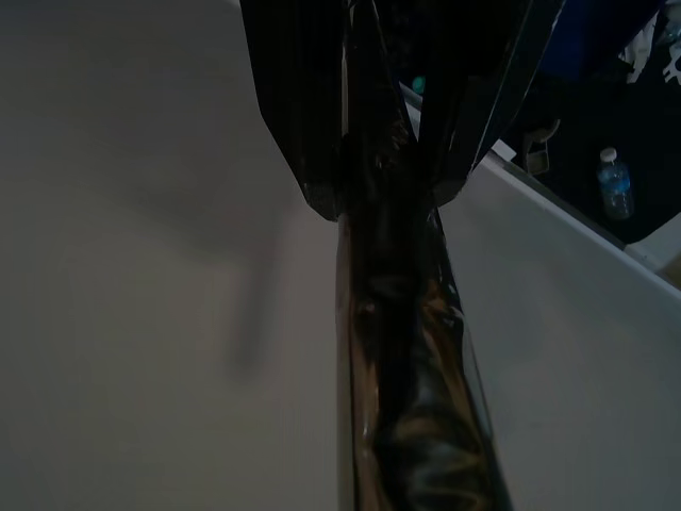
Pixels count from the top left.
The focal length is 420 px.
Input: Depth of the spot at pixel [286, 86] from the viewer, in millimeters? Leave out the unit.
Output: 69
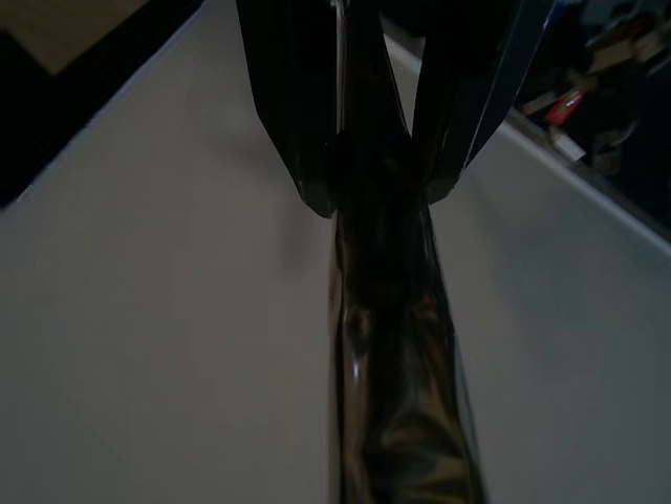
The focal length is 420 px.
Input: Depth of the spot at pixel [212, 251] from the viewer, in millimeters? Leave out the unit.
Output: 277
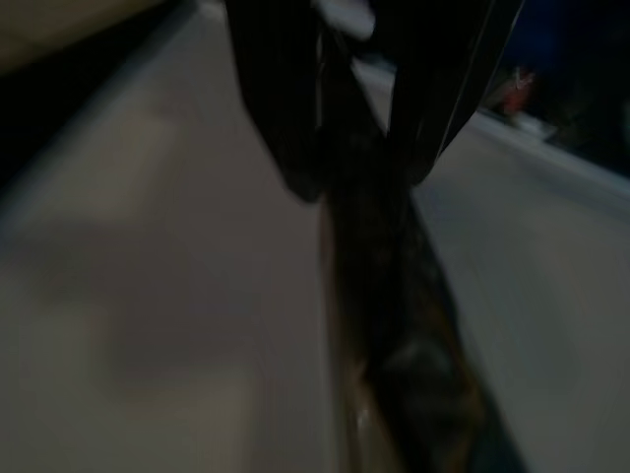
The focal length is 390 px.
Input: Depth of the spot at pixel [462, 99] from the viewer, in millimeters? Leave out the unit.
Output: 76
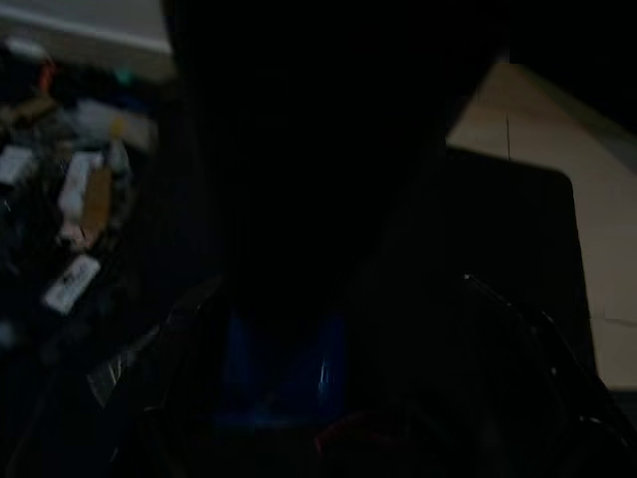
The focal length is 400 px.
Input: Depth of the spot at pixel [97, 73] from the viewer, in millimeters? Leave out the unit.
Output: 915
